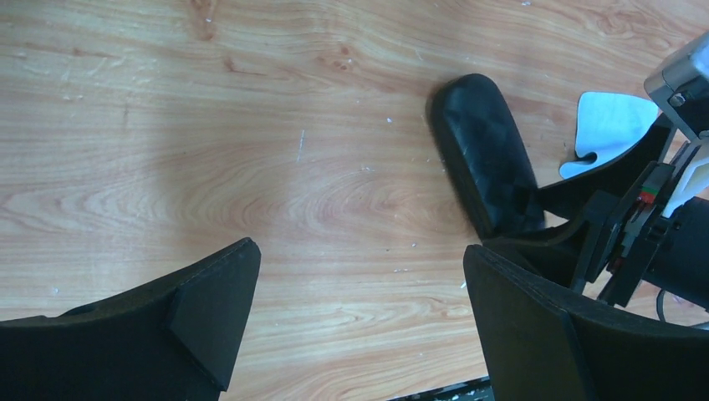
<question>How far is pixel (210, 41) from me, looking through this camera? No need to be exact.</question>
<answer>It's about 21 centimeters away.</answer>
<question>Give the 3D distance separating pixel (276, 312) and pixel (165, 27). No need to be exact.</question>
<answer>Best guess: 19 centimeters.</answer>
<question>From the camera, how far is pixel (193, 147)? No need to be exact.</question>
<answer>22 centimeters from the camera.</answer>
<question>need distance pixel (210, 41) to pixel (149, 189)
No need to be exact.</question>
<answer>10 centimeters or so.</answer>
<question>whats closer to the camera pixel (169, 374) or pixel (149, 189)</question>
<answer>Pixel (169, 374) sits closer.</answer>
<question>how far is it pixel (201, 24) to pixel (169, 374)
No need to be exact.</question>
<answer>I'd say 20 centimeters.</answer>
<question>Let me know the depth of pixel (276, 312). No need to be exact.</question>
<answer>Looks like 26 centimeters.</answer>
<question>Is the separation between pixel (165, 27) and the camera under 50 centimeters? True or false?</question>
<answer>true</answer>
